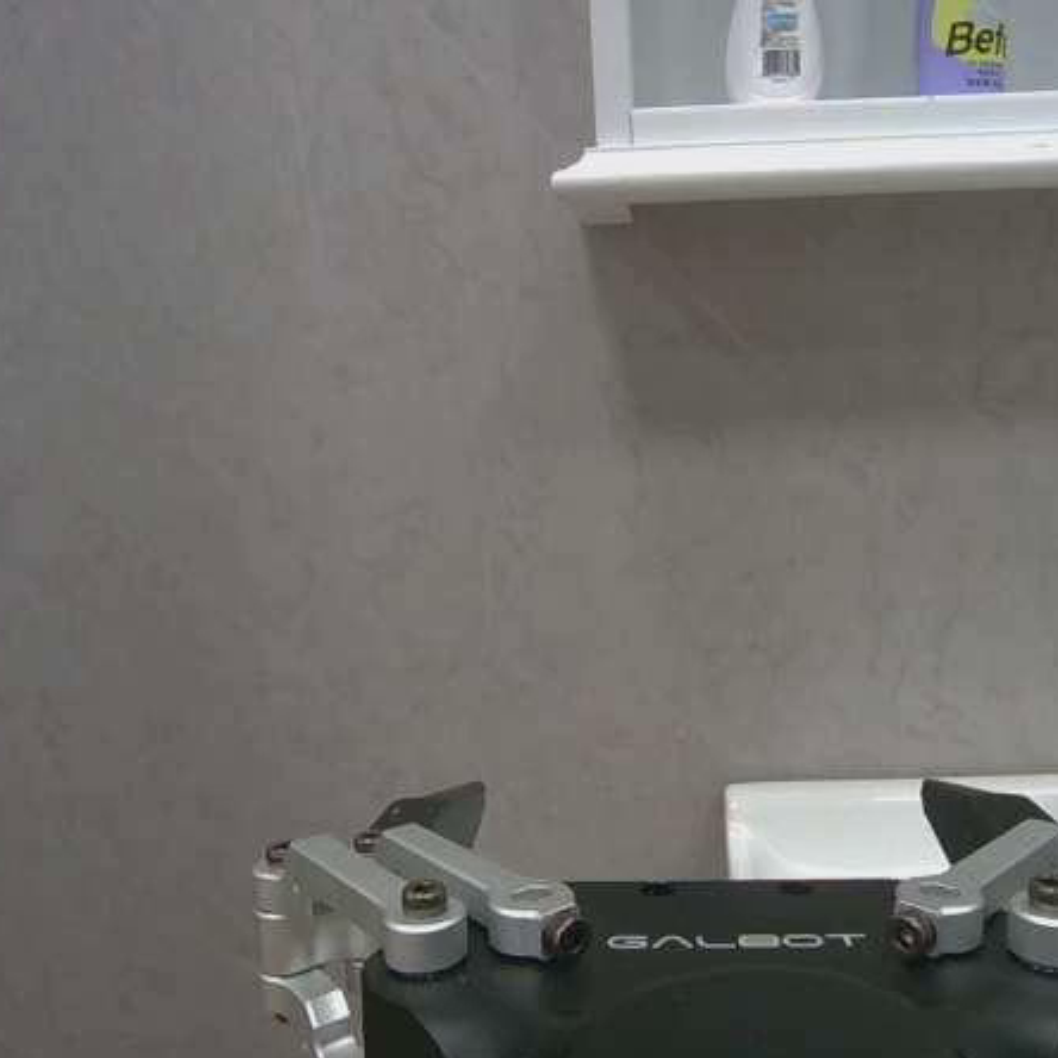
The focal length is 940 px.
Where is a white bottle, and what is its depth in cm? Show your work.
Pixel: (778, 34)
Edge pixels: (727, 51), (820, 51)
Size in the image = 820 − 727 = 93 px
Physical size ≈ 4.6 cm
Distance = focal length × physical size ÷ size in the image = 940 × 4.6 ÷ 93 = 46.5 cm
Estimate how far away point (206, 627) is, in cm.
62.4
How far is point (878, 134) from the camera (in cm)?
44.1
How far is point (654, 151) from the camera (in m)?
0.443
